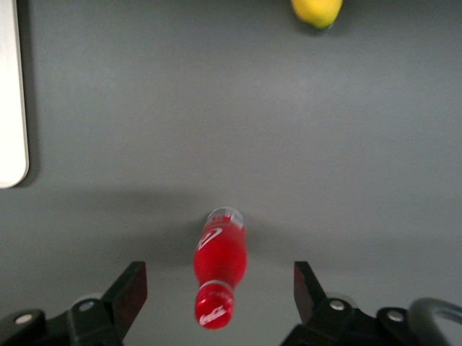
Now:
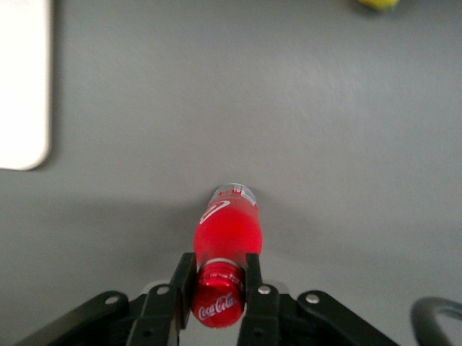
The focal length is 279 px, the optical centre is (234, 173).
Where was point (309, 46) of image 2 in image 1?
[259, 62]
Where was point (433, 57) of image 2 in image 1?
[372, 68]
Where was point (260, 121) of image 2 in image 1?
[218, 133]
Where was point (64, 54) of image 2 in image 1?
[36, 79]
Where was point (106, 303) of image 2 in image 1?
on the gripper
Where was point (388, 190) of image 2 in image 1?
[338, 189]
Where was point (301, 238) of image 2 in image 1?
[261, 236]
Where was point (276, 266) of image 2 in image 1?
hidden
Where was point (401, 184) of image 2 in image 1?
[348, 184]
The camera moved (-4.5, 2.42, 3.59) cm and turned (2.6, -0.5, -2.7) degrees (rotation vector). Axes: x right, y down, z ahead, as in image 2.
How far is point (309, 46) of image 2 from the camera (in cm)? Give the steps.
Match in image 1: (259, 62)
Lens distortion: small
Corrected for the turn = (259, 62) rotated by (-2.6, 0.5, 2.7) degrees = (266, 78)
Shift in x = 266 - 309 = -43 px
Pixels from centre = 266 - 234 = 32 px
Depth = (focal length * move right - pixels from centre * move ahead) / shift = (279 * (-4.5) - 32 * 3.59) / (-43) = (-1255.5 - 114.88) / (-43) = -1370.38 / (-43) = 31.9 cm
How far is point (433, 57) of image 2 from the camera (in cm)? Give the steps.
Match in image 1: (372, 68)
Lens distortion: small
Corrected for the turn = (372, 68) rotated by (-2.6, 0.5, 2.7) degrees = (377, 88)
Shift in x = 377 - 433 = -56 px
Pixels from centre = 377 - 234 = 143 px
Depth = (focal length * move right - pixels from centre * move ahead) / shift = (279 * (-4.5) - 143 * 3.59) / (-56) = (-1255.5 - 513.37) / (-56) = -1768.87 / (-56) = 31.6 cm
